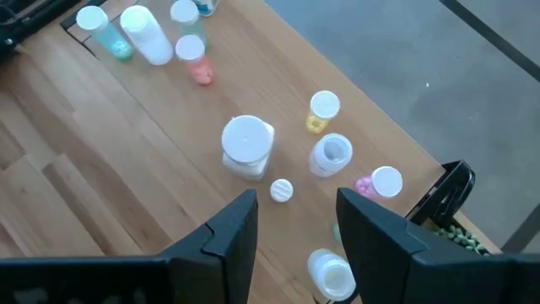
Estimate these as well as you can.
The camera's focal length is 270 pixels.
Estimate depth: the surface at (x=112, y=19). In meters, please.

0.34

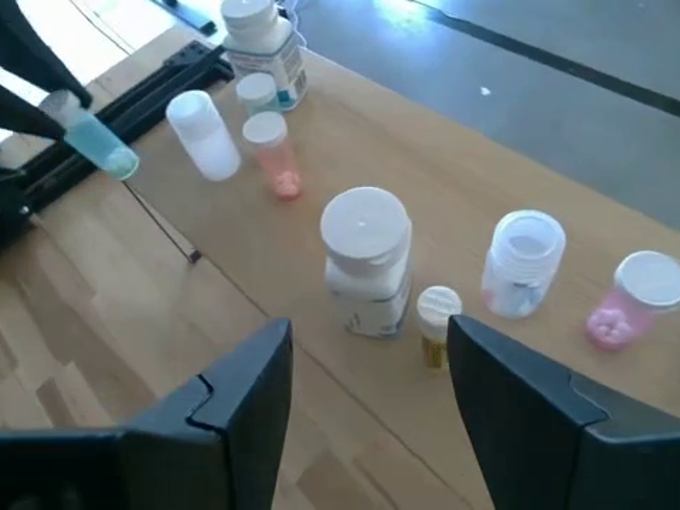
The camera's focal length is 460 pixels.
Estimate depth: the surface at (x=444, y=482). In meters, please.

0.22

